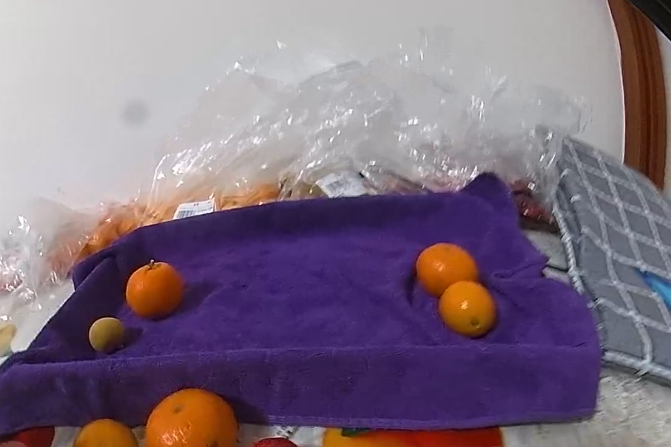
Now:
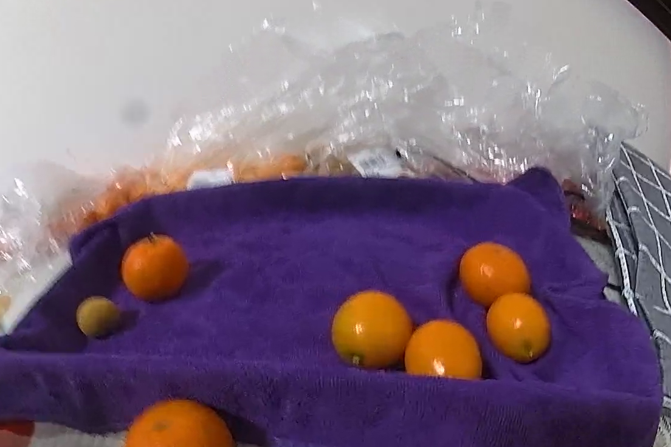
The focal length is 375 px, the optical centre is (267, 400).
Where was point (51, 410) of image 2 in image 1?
[70, 414]
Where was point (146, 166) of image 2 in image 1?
[134, 200]
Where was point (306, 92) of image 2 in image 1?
[276, 124]
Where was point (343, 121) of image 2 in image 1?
[310, 149]
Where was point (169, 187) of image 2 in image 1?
[156, 218]
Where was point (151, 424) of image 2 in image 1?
[168, 407]
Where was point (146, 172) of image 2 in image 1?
[134, 206]
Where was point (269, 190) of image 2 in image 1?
[248, 216]
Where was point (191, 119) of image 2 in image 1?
[174, 156]
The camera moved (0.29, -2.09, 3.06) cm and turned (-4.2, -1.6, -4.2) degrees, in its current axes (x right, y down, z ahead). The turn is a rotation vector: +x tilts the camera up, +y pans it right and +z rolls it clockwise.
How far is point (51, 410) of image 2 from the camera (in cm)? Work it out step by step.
Match in image 1: (70, 414)
Lens distortion: too large to triangulate
Estimated depth ≈ 17.5 cm
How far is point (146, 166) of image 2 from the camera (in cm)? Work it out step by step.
Match in image 1: (134, 200)
Lens distortion: too large to triangulate
Estimated depth ≈ 38.6 cm
